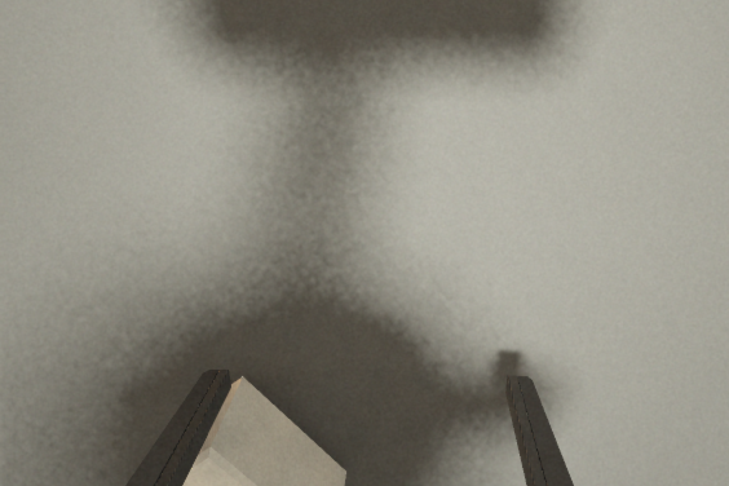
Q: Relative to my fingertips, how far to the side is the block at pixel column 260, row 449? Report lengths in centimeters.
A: 2.5 cm left
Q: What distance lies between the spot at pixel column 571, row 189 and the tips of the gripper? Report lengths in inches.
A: 2.5 in
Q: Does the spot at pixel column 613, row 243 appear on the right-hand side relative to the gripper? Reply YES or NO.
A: YES
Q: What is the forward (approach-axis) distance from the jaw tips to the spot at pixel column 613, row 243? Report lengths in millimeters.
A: 10 mm
